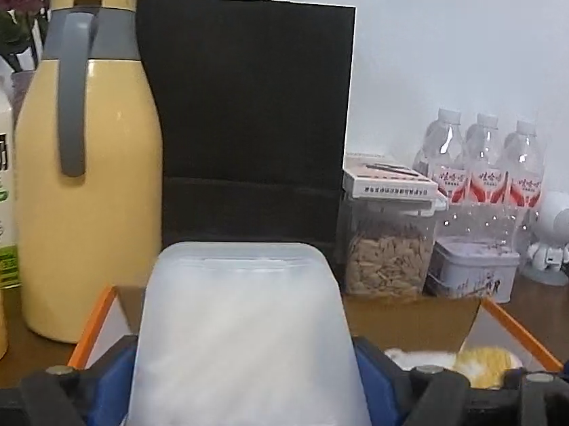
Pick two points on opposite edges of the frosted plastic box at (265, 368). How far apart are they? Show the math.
Physical size ≈ 5.6 cm
Opposite edges: (136, 366), (357, 370)
Size in pixels = √((357 − 136)² + (370 − 366)²) = 221 px
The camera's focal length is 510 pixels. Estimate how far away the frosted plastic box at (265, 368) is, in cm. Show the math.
Distance from the camera = focal length × physical size ÷ size in pixels = 510 × 5.6 ÷ 221 = 12.9 cm
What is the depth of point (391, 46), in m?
0.61
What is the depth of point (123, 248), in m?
0.42
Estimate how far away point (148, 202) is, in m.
0.43
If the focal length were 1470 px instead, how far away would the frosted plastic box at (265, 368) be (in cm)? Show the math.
Distance from the camera = focal length × physical size ÷ size in pixels = 1470 × 5.6 ÷ 221 = 37.2 cm
